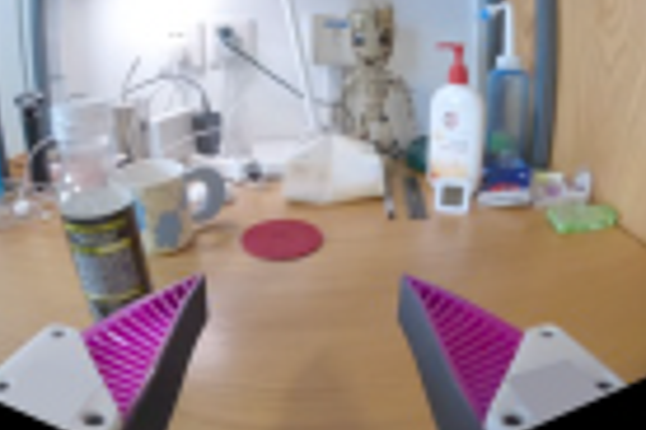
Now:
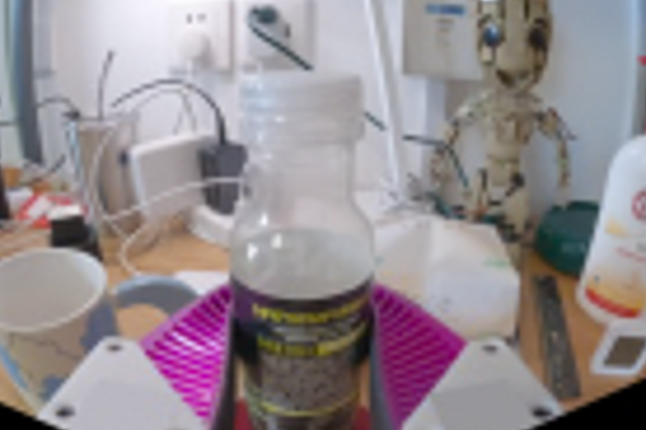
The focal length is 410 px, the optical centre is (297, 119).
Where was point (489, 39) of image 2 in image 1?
[358, 41]
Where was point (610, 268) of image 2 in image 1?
[439, 157]
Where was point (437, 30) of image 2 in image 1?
[332, 37]
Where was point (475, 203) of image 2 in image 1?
[358, 132]
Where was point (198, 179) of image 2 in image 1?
[190, 134]
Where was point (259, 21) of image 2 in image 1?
[222, 35]
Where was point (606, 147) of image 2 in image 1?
hidden
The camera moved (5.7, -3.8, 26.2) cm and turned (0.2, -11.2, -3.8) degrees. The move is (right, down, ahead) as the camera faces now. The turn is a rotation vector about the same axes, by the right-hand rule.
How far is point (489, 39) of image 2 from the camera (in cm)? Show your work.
In image 1: (358, 41)
Lens distortion: too large to triangulate
Depth ~ 27.7 cm
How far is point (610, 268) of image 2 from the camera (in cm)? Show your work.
In image 1: (439, 157)
Lens distortion: too large to triangulate
Depth ~ 21.1 cm
